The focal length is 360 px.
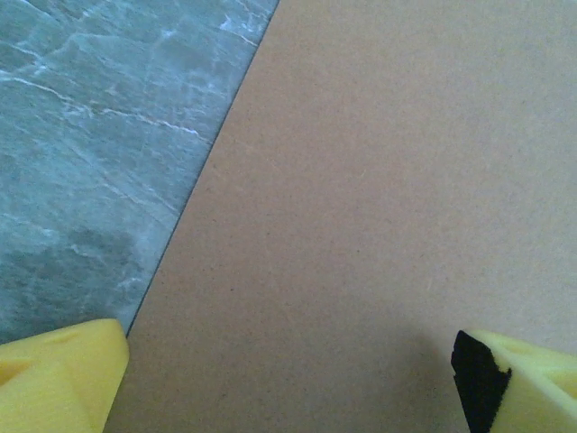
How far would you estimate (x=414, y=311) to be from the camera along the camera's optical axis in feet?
0.399

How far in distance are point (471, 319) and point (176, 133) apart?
0.119 m

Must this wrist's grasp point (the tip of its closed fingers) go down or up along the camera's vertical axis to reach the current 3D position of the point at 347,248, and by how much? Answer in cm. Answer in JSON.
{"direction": "up", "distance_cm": 2.4}

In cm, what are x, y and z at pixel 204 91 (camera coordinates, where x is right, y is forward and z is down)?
(-2.6, 11.7, -4.2)

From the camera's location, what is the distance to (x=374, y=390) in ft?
0.368

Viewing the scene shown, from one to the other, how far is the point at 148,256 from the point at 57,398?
0.041 meters

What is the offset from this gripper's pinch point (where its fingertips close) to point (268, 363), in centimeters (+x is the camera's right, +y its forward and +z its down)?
(-0.6, 1.2, 0.9)

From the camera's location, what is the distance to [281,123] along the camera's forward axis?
122 millimetres

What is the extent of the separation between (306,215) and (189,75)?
0.195ft

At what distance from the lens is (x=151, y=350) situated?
0.096m

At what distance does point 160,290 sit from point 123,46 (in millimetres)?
74

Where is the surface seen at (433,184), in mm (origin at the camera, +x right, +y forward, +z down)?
(54, 129, -12)

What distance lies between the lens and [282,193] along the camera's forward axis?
116 mm

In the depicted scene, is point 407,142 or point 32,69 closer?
point 32,69

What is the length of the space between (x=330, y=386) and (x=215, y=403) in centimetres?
3.5

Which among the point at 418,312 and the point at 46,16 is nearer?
the point at 46,16

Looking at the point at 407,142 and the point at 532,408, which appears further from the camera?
the point at 407,142

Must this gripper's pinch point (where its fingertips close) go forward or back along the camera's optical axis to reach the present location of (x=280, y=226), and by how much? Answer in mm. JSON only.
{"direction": "forward", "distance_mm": 20}

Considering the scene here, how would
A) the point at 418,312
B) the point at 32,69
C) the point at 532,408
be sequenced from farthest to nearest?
the point at 418,312, the point at 32,69, the point at 532,408

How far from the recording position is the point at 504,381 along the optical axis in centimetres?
7.2

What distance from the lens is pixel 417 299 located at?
0.403 ft

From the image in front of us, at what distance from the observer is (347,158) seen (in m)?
0.124

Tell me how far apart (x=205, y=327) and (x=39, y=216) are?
53mm

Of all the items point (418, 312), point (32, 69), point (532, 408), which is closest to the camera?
point (532, 408)

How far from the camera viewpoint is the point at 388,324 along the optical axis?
0.119 m

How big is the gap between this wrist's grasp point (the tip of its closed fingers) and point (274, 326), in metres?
0.016

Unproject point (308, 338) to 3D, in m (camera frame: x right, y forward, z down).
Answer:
(0.008, 0.112, 0.038)
